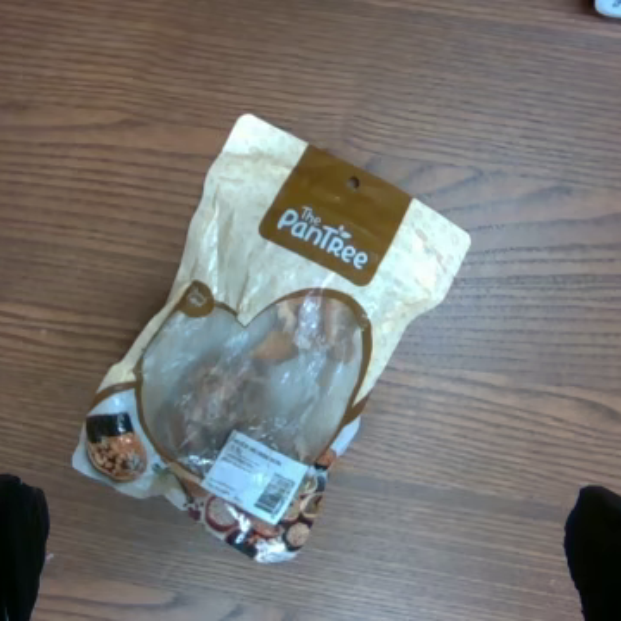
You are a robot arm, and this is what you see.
**Is the gripper going to be short of the packet seen at <323, 257> even after moving 89 mm in the direction it points?**
yep

**hmm, the packet seen at <323, 257>... left of my hand or right? Reply in plain English.**
The packet seen at <323, 257> lies to the gripper's right.

**How far forward, along the gripper's axis, is the white barcode label seen at <254, 476> from the tips of the jaws? A rough figure will do. Reply in plain English.**
The axial distance from the jaws to the white barcode label seen at <254, 476> is 166 mm.

**How far must I translate sideways so my jaws align with the white barcode label seen at <254, 476>? A rough figure will do. Reply in plain English.**
Seen from the wrist camera, the white barcode label seen at <254, 476> is offset from the fingertips by 25 mm left.

